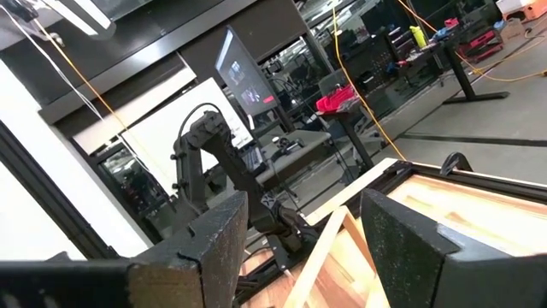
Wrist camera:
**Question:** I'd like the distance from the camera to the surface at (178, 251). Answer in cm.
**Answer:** Approximately 6.1 centimetres

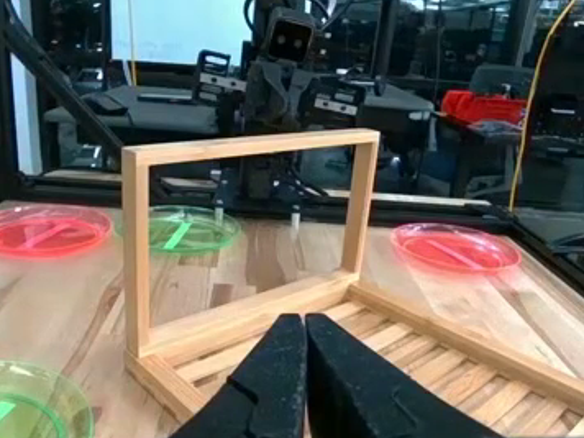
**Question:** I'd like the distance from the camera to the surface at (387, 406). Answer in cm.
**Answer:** Approximately 6.7 centimetres

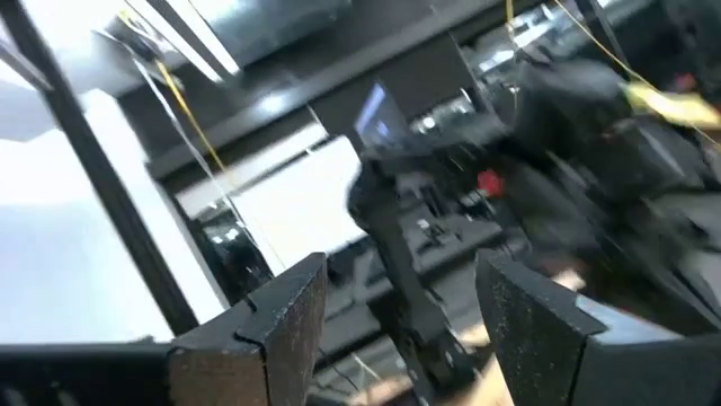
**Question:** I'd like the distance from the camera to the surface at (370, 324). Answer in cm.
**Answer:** Approximately 106.9 centimetres

